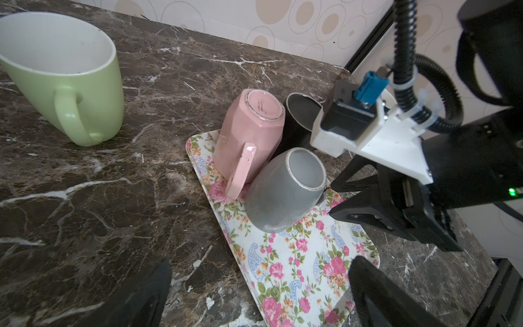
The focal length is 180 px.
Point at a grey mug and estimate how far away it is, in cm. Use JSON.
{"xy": [287, 186], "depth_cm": 18.8}
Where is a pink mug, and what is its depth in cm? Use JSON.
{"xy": [249, 138], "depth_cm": 20.8}
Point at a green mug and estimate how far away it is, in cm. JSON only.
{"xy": [58, 60], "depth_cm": 19.6}
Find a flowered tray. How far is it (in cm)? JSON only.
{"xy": [295, 263], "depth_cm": 24.9}
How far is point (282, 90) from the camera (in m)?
0.466
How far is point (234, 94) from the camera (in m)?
0.383
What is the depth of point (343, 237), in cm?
30.3
